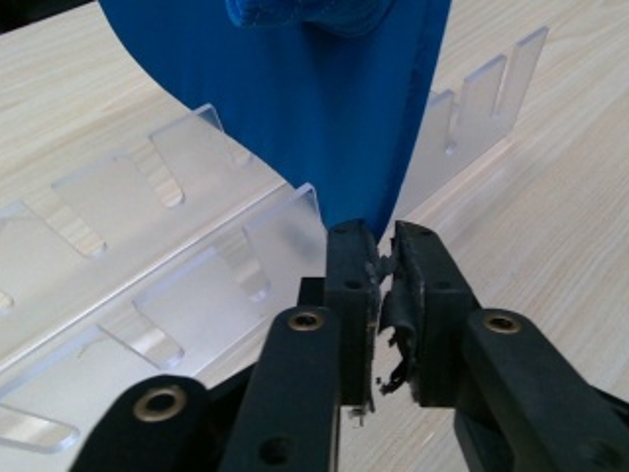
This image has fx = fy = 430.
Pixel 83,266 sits 7.4 in from the camera.
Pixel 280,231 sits 6.0 in from the camera.
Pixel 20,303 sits 7.0 in from the camera.
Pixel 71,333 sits 7.8 in from the camera.
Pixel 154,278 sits 8.3 in from the camera.
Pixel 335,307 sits 3.2 in from the camera.
